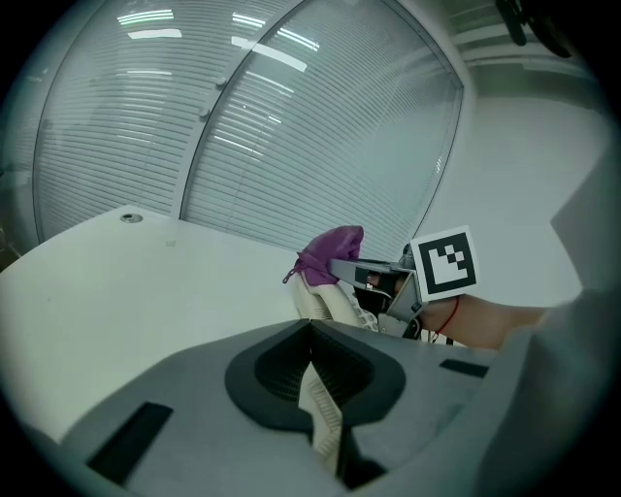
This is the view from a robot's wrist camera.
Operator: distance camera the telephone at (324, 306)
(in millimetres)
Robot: 234 millimetres
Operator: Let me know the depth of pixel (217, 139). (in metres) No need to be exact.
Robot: 0.34 metres
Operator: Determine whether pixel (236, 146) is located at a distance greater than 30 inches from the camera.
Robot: no
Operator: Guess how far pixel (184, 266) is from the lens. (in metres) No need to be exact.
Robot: 0.24 metres
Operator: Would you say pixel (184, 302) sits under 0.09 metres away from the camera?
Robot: no
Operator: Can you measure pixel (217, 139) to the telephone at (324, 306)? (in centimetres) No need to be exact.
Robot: 54 centimetres
